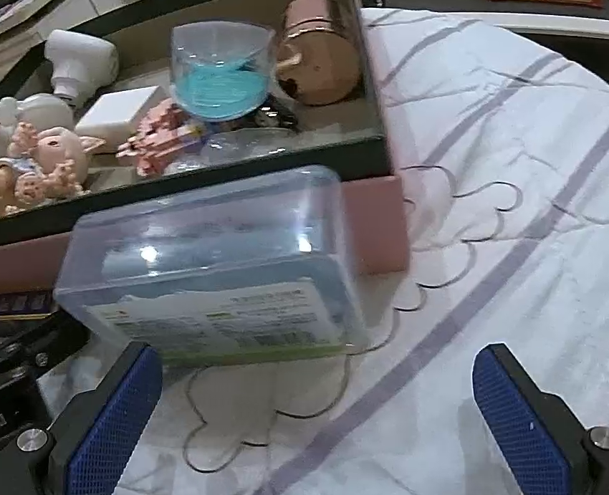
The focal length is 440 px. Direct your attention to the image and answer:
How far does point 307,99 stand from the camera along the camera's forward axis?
224 millimetres

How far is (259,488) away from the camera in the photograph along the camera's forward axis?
0.398 ft

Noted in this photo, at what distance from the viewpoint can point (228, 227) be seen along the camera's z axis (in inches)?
4.44

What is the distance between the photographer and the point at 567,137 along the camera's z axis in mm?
175

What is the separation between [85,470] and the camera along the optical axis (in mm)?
68

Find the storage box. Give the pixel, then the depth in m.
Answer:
[381,228], 0.141 m

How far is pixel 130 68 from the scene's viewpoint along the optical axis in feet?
1.057

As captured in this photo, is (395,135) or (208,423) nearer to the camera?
(208,423)

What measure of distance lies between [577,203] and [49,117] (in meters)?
0.298

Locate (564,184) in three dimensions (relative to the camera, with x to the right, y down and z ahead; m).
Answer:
(0.108, -0.026, 0.160)

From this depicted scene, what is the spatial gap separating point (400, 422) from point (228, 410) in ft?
0.187

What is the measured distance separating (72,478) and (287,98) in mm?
215

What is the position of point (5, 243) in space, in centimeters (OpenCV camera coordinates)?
(-12.3, -0.1, 15.1)

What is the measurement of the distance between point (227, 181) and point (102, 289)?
0.047 metres

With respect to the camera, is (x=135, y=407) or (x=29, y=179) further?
(x=29, y=179)

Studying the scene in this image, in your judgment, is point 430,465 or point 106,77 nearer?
point 430,465

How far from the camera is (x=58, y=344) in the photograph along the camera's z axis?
14.6 centimetres

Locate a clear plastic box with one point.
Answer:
[209, 264]

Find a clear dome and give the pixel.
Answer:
(220, 74)

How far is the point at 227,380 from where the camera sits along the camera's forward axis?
0.147 m

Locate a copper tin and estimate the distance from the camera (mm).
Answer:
[320,49], 201 mm
